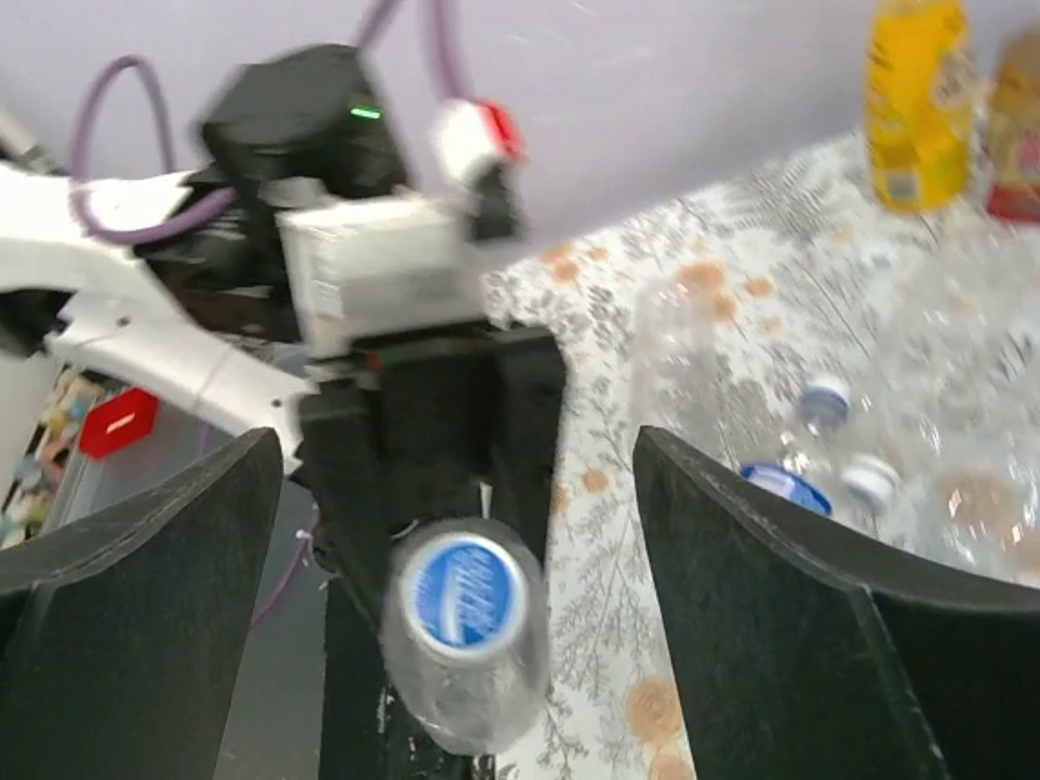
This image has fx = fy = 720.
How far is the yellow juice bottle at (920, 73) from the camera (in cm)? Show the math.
Physical size ≈ 7.3 cm
Opposite edges: (868, 73), (973, 73)
Size in the image = 973 − 868 = 105 px
Depth = focal length × physical size / size in the image = 720 × 7.3 / 105 = 50.1 cm
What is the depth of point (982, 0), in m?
0.640
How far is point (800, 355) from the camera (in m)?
0.556
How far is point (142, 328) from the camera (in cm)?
50.2
